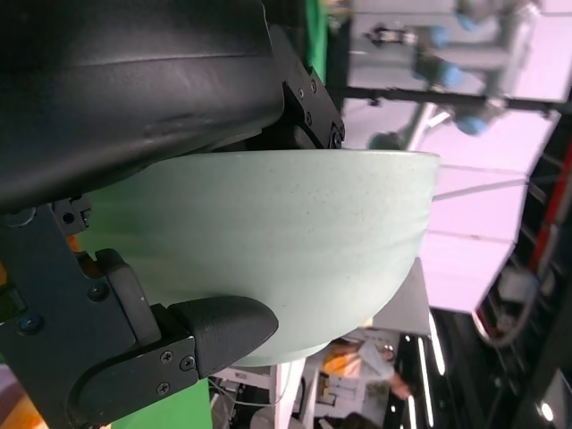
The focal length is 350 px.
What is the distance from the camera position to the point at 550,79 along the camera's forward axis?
1.606 meters

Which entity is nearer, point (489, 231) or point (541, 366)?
point (489, 231)

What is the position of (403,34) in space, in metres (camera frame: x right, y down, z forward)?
(0.398, -0.648, 1.243)

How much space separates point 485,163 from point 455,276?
0.765 meters

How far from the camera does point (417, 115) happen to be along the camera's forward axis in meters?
1.314

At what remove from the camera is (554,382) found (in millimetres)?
3631

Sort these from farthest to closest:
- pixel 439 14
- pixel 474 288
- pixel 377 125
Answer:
pixel 474 288 → pixel 377 125 → pixel 439 14

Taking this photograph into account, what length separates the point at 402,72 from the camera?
5.051 feet

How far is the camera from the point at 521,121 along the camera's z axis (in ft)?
5.605

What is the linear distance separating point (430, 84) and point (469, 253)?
1.193 m

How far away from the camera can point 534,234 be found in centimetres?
441.5

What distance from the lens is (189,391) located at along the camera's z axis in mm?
606

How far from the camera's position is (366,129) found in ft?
5.970

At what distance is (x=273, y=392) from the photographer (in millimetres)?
1237

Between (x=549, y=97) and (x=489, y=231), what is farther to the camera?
(x=489, y=231)

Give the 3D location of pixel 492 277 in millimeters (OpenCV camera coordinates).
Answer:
(1244, 383, 2156)

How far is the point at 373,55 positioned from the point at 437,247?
1.179m

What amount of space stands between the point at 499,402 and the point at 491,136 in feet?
13.244

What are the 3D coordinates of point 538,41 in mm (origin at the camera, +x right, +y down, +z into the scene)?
(1107, -783, 1556)

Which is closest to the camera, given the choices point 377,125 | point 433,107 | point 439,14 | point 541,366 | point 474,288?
point 433,107

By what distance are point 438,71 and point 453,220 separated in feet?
3.309

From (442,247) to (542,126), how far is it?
0.809 metres
